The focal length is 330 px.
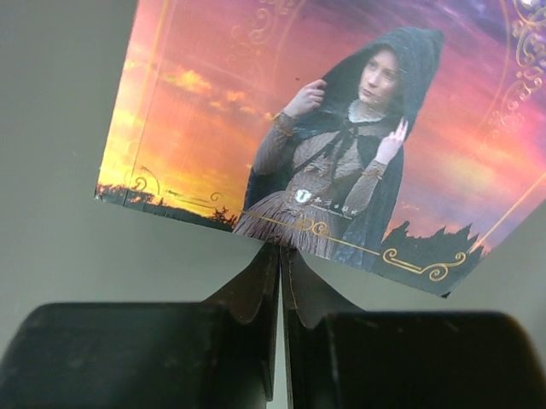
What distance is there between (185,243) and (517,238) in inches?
7.16

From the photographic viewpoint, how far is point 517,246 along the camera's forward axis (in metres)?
0.190

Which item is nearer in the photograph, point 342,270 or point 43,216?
point 43,216

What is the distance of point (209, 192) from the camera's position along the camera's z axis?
11.3cm

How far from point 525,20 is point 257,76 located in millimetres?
77

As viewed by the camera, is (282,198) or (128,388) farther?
(282,198)

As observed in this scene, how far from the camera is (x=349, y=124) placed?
0.346 feet

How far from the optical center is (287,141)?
0.350 feet

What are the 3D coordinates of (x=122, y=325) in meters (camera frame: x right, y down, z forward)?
(-0.016, 0.012, 0.033)

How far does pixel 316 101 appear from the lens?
10.1 cm

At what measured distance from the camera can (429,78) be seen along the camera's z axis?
10.0 cm

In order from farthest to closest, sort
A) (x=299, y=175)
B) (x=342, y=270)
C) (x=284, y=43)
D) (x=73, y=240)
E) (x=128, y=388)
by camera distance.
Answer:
(x=342, y=270), (x=73, y=240), (x=299, y=175), (x=284, y=43), (x=128, y=388)

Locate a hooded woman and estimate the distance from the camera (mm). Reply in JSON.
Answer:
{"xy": [341, 145], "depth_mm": 109}

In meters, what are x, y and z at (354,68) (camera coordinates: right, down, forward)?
(0.023, -0.040, 0.097)

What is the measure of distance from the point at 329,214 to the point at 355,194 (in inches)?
0.46

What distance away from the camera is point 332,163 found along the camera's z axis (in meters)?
0.112

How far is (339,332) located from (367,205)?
0.093 m

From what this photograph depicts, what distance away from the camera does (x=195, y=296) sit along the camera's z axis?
6.10 inches
